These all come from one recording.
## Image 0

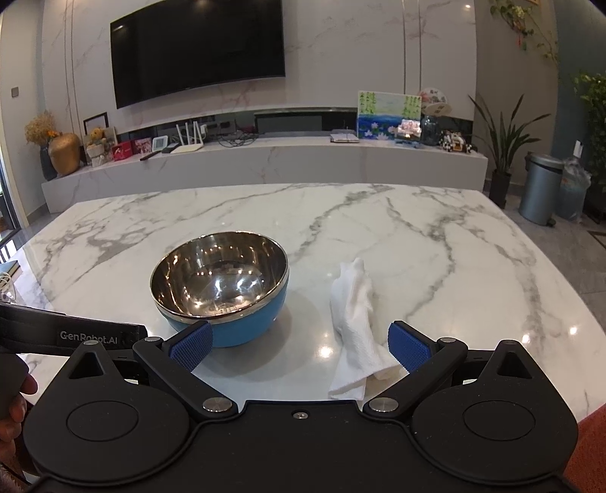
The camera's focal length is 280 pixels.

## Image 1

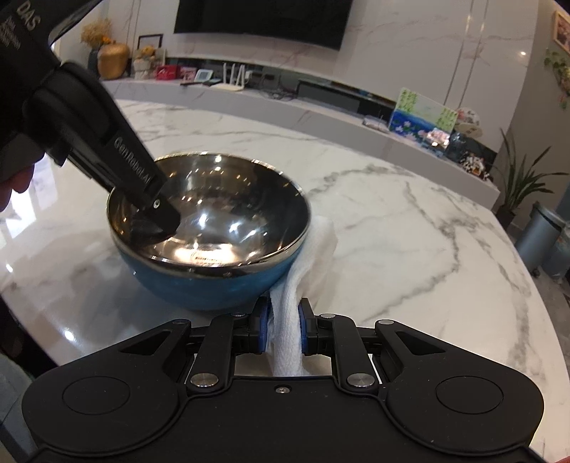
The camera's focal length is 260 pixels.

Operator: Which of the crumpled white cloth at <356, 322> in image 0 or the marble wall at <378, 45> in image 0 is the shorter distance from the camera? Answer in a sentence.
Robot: The crumpled white cloth at <356, 322> in image 0 and the marble wall at <378, 45> in image 0 differ in depth, and the closer of them is the crumpled white cloth.
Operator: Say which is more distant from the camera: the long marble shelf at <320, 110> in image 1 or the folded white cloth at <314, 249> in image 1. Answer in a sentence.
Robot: Depth comparison of the long marble shelf at <320, 110> in image 1 and the folded white cloth at <314, 249> in image 1: the farther is the long marble shelf.
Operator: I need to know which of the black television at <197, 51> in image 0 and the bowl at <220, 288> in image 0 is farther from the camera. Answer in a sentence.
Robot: Of the black television at <197, 51> in image 0 and the bowl at <220, 288> in image 0, the camera is farther from the black television.
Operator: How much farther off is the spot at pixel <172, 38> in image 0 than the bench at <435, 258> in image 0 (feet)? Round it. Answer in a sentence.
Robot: Behind the bench at <435, 258> in image 0, at a greater camera distance, sits the spot at pixel <172, 38> in image 0, by 3 feet.
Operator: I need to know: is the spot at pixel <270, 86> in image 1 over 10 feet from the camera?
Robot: No
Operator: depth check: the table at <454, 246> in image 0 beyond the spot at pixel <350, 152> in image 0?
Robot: No
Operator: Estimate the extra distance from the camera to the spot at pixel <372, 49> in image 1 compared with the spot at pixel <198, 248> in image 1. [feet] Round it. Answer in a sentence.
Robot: The spot at pixel <372, 49> in image 1 sits deeper in the scene than the spot at pixel <198, 248> in image 1, by 3 feet.
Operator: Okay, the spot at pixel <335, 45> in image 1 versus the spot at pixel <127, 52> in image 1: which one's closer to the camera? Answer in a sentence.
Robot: Out of the spot at pixel <335, 45> in image 1 and the spot at pixel <127, 52> in image 1, closest to the camera is the spot at pixel <335, 45> in image 1.
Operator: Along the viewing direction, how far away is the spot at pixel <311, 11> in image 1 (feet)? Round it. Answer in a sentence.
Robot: The range from the camera to the spot at pixel <311, 11> in image 1 is 4 feet.
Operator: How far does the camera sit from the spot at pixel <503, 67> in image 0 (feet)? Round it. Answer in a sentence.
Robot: The distance between the lens and the spot at pixel <503, 67> in image 0 is 4 feet.
